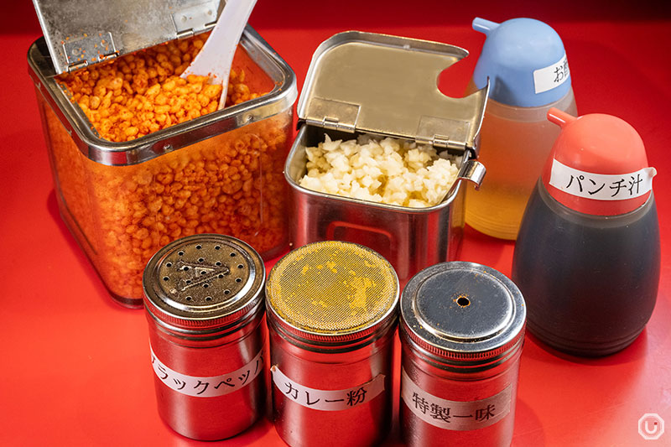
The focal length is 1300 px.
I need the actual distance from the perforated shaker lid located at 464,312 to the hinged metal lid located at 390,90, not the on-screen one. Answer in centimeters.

About 17.2 cm, straight-line.

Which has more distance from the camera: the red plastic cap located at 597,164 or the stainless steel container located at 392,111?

The stainless steel container sits farther back.

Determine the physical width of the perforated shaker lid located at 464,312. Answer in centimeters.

I'd put it at 5.2 cm.

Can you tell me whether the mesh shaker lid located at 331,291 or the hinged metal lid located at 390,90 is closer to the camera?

Closer: the mesh shaker lid

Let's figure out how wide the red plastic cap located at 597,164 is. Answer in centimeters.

I'd put it at 4.6 cm.

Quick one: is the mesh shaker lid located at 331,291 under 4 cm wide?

no

